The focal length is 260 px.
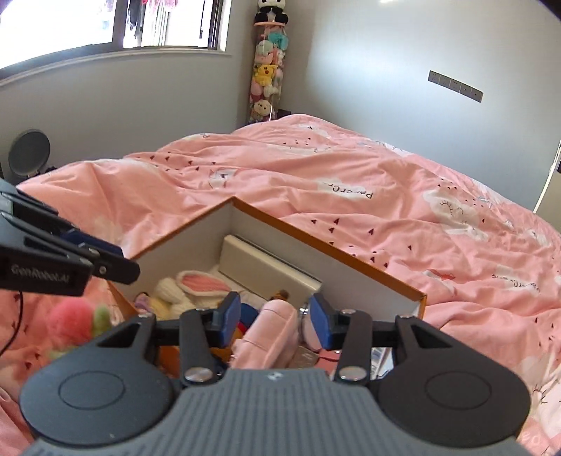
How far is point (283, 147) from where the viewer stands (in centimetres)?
80.8

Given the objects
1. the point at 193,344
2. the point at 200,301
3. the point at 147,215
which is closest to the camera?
the point at 193,344

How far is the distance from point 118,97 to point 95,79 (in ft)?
0.640

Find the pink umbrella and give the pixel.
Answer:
(270,333)

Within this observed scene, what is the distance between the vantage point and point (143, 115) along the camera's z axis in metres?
1.302

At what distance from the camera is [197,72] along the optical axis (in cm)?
146.6

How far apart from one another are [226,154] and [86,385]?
0.736m

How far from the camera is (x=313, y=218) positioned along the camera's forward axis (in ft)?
1.738

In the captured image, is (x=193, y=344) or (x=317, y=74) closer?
(x=193, y=344)

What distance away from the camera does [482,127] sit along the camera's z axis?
1.368 meters

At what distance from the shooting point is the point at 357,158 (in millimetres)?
754

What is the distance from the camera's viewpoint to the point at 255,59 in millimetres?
1761

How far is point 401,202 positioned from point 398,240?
18.6cm

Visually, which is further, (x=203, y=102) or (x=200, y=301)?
(x=203, y=102)

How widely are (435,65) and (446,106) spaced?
32.6 centimetres

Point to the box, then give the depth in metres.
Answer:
[350, 263], 0.314 metres

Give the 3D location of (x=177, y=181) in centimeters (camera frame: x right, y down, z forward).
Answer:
(-23.0, -11.9, 55.7)

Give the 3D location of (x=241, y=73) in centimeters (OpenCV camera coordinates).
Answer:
(-28.8, -126.6, 177.1)

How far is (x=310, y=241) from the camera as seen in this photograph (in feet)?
1.093
